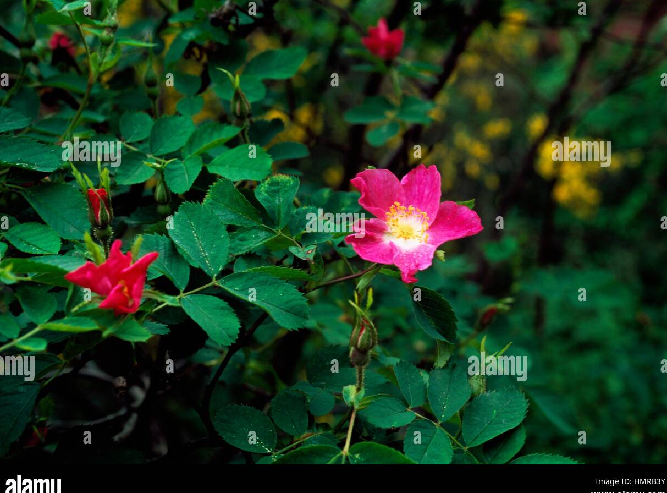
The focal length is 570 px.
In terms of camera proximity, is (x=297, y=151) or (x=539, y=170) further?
(x=539, y=170)

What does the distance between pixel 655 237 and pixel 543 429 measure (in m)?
2.77

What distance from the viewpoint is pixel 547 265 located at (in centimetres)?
287

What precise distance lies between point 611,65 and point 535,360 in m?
2.63

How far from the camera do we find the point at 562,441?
2.46 meters

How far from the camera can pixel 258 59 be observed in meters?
1.23

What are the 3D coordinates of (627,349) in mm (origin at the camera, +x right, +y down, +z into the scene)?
(1396, 489, 2714)

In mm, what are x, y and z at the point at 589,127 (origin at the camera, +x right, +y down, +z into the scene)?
(1916, -890, 4286)

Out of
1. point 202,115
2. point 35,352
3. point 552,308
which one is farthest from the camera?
point 552,308

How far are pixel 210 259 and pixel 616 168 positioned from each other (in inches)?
159

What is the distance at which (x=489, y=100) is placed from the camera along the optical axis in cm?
520

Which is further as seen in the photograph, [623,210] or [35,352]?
[623,210]

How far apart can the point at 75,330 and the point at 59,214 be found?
0.99ft

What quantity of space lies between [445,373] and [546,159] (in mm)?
3262

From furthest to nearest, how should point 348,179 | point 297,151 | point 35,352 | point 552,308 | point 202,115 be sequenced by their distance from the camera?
point 552,308 > point 202,115 > point 348,179 > point 297,151 > point 35,352

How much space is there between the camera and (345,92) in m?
2.68

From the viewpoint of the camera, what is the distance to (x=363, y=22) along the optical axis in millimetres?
2322

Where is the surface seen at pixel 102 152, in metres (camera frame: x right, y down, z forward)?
(-0.39, -0.16, 0.97)

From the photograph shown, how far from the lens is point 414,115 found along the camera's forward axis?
4.63ft

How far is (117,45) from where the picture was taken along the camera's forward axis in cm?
104

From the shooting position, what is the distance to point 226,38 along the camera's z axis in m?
1.16

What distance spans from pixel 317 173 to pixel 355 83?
787 mm

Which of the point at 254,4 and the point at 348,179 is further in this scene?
the point at 348,179
